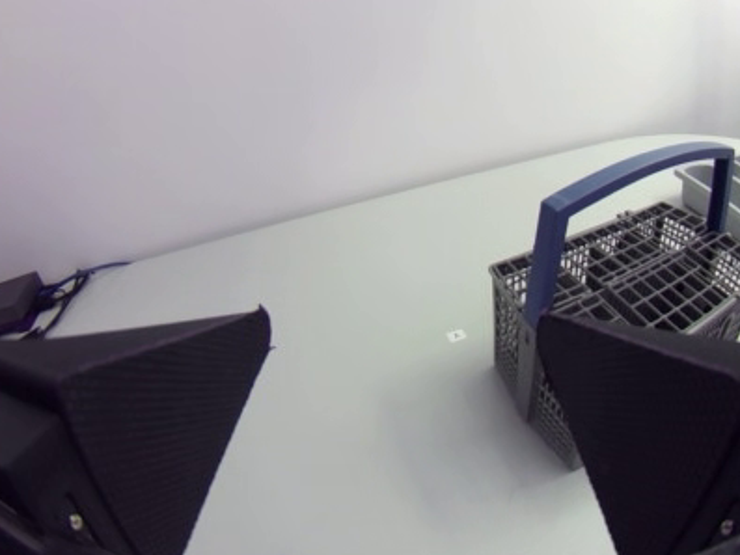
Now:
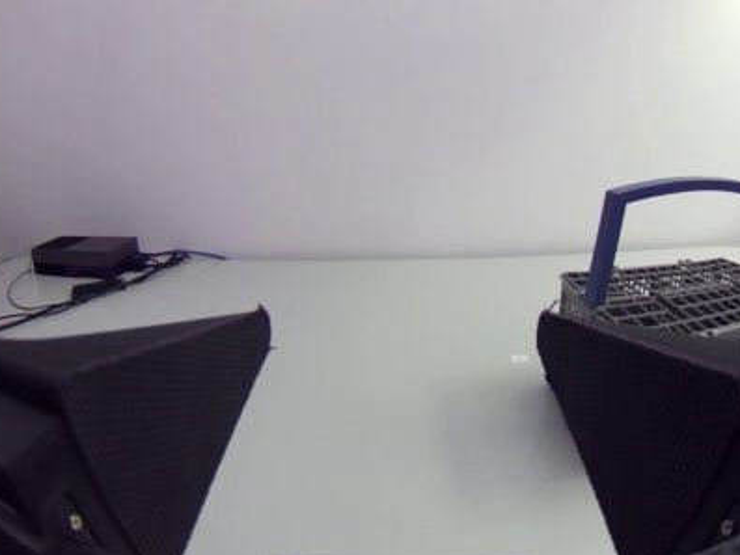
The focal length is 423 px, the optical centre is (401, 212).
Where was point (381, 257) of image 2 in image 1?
[284, 218]
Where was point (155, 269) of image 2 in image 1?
[65, 301]
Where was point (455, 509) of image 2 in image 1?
[435, 541]
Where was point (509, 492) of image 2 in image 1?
[481, 510]
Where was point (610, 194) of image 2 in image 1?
[547, 208]
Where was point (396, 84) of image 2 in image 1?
[260, 29]
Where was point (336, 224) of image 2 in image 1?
[229, 196]
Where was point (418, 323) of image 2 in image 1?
[341, 306]
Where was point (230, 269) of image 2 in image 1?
[135, 276]
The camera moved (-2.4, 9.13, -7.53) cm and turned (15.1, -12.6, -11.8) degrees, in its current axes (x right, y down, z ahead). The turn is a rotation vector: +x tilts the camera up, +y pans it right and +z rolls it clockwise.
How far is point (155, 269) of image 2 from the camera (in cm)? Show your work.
Same point in image 1: (65, 301)
Lens distortion: too large to triangulate
Estimated depth ~ 70.4 cm
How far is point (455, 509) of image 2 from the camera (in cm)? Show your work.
Same point in image 1: (435, 541)
Lens distortion: too large to triangulate
Estimated depth ~ 23.9 cm
